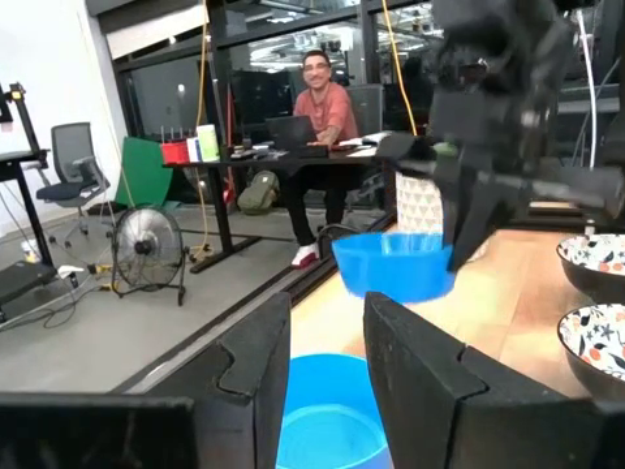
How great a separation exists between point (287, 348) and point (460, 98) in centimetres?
27.4

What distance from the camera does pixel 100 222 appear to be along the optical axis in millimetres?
3846

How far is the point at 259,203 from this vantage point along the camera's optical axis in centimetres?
350.5

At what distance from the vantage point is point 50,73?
379.1 cm

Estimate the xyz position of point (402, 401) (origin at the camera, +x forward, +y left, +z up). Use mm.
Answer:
(79, -17, -31)

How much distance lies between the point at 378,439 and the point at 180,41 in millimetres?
4270

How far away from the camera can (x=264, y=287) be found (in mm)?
2560

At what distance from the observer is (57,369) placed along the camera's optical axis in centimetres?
190.9

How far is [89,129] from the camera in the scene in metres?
3.494

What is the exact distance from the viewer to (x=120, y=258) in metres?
2.541

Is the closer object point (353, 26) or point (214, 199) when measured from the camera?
point (214, 199)

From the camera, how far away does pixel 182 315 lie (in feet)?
7.579

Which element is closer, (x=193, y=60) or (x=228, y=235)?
(x=228, y=235)

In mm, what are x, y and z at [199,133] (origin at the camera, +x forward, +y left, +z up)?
(2374, 644, 574)

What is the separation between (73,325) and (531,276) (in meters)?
2.463

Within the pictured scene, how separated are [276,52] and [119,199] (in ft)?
6.097
